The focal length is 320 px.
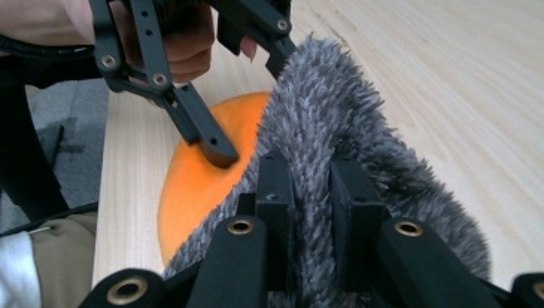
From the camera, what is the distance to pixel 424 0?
16.53 inches

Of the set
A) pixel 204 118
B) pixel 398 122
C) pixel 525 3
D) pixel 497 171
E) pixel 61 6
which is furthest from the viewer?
pixel 525 3

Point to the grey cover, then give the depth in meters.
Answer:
[352,122], 0.092 meters

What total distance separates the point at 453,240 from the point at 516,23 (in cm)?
39.7

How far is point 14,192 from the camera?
0.444 meters

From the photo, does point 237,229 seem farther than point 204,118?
No

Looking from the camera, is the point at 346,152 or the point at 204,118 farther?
the point at 204,118

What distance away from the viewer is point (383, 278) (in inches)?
2.60

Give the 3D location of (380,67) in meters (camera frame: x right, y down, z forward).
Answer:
(0.111, -0.088, 0.329)

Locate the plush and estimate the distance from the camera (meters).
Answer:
(198, 186), 0.128 meters

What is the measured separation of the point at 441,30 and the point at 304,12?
167 millimetres

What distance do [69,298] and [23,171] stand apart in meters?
0.233

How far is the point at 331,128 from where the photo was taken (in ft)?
0.286

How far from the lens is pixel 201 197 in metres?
0.123

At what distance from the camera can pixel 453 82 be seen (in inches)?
11.93

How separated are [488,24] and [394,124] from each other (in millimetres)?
213

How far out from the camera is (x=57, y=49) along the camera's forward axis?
24.1 cm

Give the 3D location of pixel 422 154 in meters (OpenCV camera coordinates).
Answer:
(0.116, 0.000, 0.249)

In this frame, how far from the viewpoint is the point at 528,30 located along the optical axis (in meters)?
0.351
